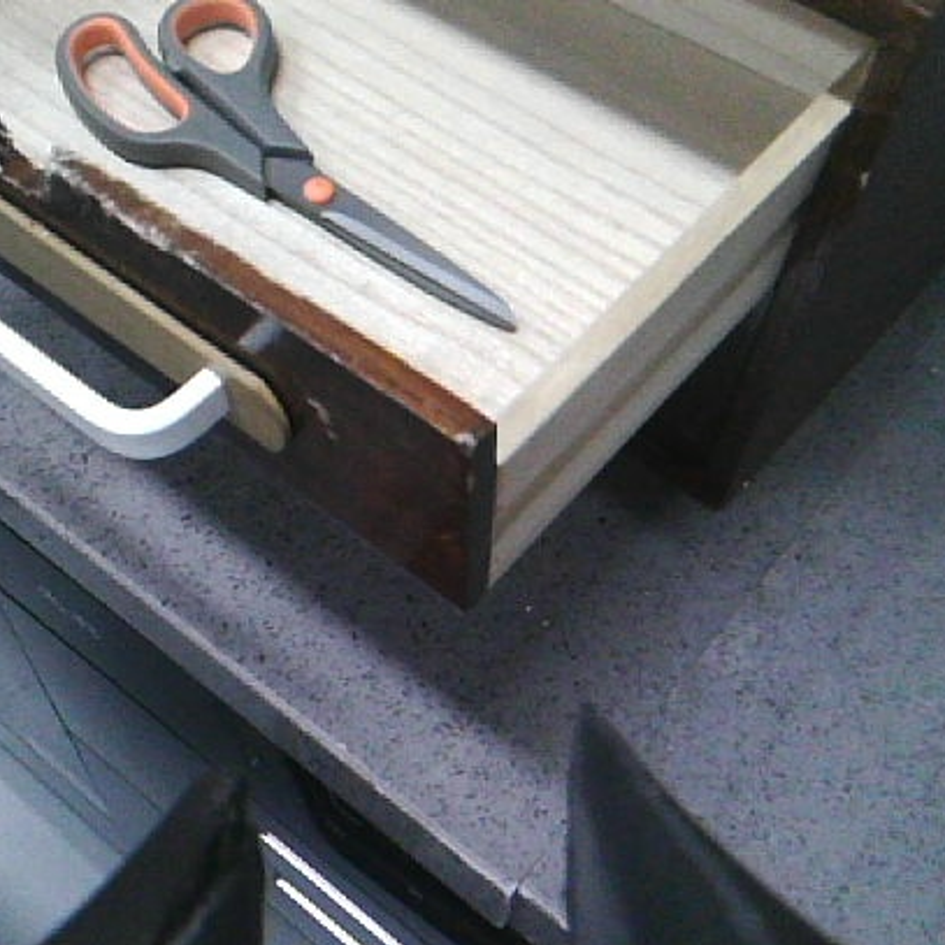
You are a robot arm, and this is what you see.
- With the camera turning leftward, would whatever is at the centre of the current view leave the shot later or earlier than the scissors located at [231, 133]?
A: later
B: earlier
- B
- After turning the picture upside down, would the white handle located at [154, 430] end up nearer the bottom edge than the scissors located at [231, 133]?
A: no
B: yes
- A
- Which half, top or bottom, does the scissors located at [231, 133] occupy after the frame is given a three-quarter turn anticlockwise?
A: top
B: bottom
- A
